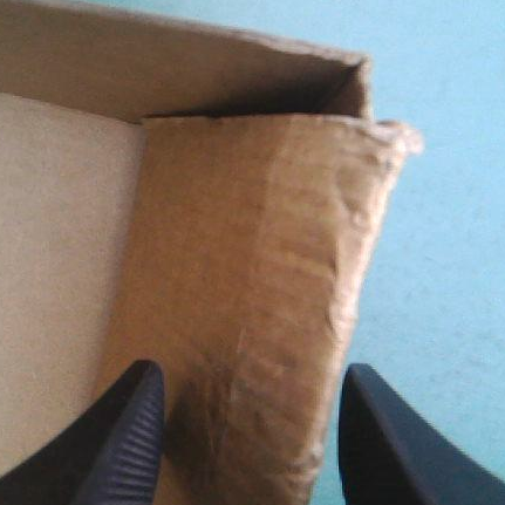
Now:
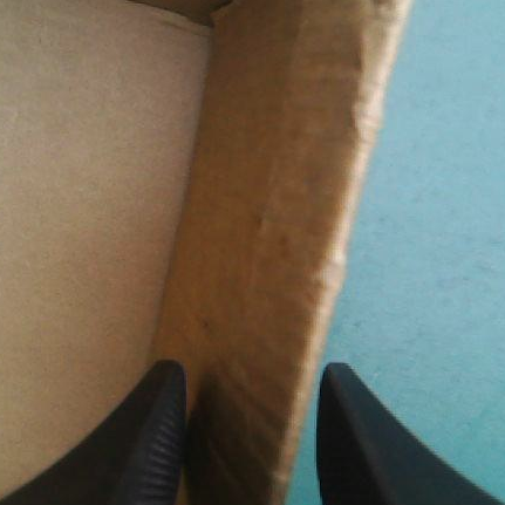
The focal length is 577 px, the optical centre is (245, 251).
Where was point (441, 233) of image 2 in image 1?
[432, 329]
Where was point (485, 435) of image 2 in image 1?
out of view
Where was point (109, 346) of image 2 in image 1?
hidden
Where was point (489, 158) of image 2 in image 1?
[477, 256]
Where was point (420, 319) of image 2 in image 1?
hidden
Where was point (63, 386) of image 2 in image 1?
hidden
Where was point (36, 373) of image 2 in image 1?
hidden
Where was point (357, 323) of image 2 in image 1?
hidden
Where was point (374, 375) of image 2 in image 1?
hidden
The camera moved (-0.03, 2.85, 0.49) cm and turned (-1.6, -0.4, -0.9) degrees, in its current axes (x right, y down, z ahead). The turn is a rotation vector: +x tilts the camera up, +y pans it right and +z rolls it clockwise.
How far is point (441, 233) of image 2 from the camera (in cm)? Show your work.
Same point in image 1: (432, 329)
Lens distortion: small
Corrected for the turn = (432, 329) rotated by (1.6, 0.4, 0.9) degrees = (435, 316)
Disparity in y = 316 - 233 = 83 px
Pixels from centre = 316 - 251 = 65 px
Depth = (focal length · move down - pixels from centre · move ahead) / disparity = (577 · 2.85 - 65 · 0.49) / 83 = (1644.45 - 31.85) / 83 = 1612.6 / 83 = 19.4 cm
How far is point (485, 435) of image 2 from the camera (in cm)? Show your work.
Same point in image 1: out of view, so can't triangulate
Depth ≈ 20.7 cm
